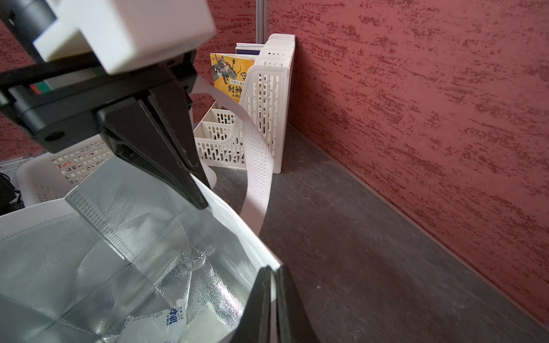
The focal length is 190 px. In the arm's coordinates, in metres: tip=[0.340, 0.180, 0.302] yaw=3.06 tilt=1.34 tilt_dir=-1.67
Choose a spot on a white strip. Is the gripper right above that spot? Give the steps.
White strip: pixel (260, 161)
Spot straight below the gripper: (272, 277)
Error right in the picture ≈ -0.010 m
Error up in the picture ≈ 0.069 m
Picture right, in the arm's axes = (cos(yaw), sin(yaw)) = (cos(3.06), sin(3.06)) = (-0.997, 0.082)
Picture up, in the arm's axes = (-sin(yaw), cos(yaw)) = (-0.082, -0.997)
Move = error right × picture right + error up × picture up = -0.010 × (-0.997, 0.082) + 0.069 × (-0.082, -0.997) = (0.004, -0.070) m
Goal = tip + move = (0.340, 0.180) + (0.004, -0.070) = (0.344, 0.110) m
Distance to move = √(0.004² + (-0.070)²) = 0.070 m
Lined up (within 0.02 m)? 0.070 ≥ 0.02, so no
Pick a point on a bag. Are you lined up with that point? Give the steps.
Bag: pixel (115, 250)
Spot straight below the gripper: (272, 277)
Error right in the picture ≈ -0.190 m
Error up in the picture ≈ 0.083 m
Picture right, in the arm's axes = (cos(yaw), sin(yaw)) = (cos(3.06), sin(3.06)) = (-0.997, 0.082)
Picture up, in the arm's axes = (-sin(yaw), cos(yaw)) = (-0.082, -0.997)
Move = error right × picture right + error up × picture up = -0.190 × (-0.997, 0.082) + 0.083 × (-0.082, -0.997) = (0.183, -0.098) m
Goal = tip + move = (0.340, 0.180) + (0.183, -0.098) = (0.523, 0.082) m
Distance to move = √(0.183² + (-0.098)²) = 0.208 m
Lined up (within 0.02 m)? 0.208 ≥ 0.02, so no
